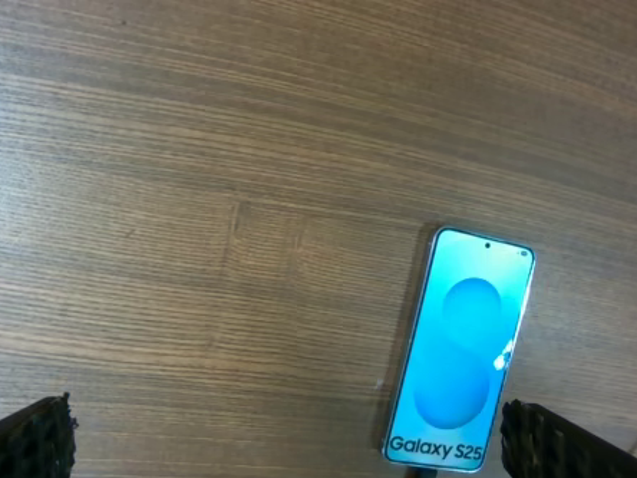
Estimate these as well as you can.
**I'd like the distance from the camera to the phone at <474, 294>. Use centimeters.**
Somewhere near 28.1 cm.

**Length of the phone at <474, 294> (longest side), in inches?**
Roughly 5.7 in at its longest.

